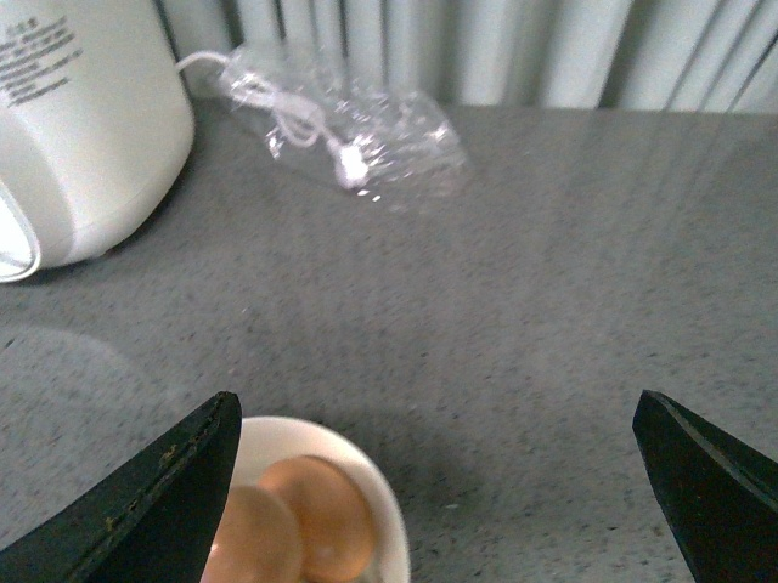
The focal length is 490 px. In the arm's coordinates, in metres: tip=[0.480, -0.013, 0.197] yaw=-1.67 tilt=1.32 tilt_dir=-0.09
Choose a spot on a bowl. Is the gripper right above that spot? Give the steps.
Bowl: at (271, 440)
Going straight down, the gripper lands at: (416, 560)
Error right in the picture ≈ -0.061 m
Error up in the picture ≈ 0.048 m
Picture right, in the arm's axes = (cos(yaw), sin(yaw)) = (cos(-1.67), sin(-1.67)) = (-0.099, -0.995)
Picture up, in the arm's axes = (-sin(yaw), cos(yaw)) = (0.995, -0.099)
Move = error right × picture right + error up × picture up = -0.061 × (-0.099, -0.995) + 0.048 × (0.995, -0.099) = (0.054, 0.056) m
New position = tip + move = (0.480, -0.013) + (0.054, 0.056) = (0.534, 0.043) m
Distance to move = √(0.054² + 0.056²) = 0.078 m
Lined up (within 0.02 m)? 0.078 ≥ 0.02, so no
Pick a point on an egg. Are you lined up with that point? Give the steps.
Egg: at (331, 509)
Going straight down, the gripper lands at: (416, 560)
Error right in the picture ≈ -0.033 m
Error up in the picture ≈ 0.020 m
Picture right, in the arm's axes = (cos(yaw), sin(yaw)) = (cos(-1.67), sin(-1.67)) = (-0.099, -0.995)
Picture up, in the arm's axes = (-sin(yaw), cos(yaw)) = (0.995, -0.099)
Move = error right × picture right + error up × picture up = -0.033 × (-0.099, -0.995) + 0.020 × (0.995, -0.099) = (0.023, 0.031) m
New position = tip + move = (0.480, -0.013) + (0.023, 0.031) = (0.503, 0.018) m
Distance to move = √(0.023² + 0.031²) = 0.039 m
Lined up (within 0.02 m)? 0.039 ≥ 0.02, so no
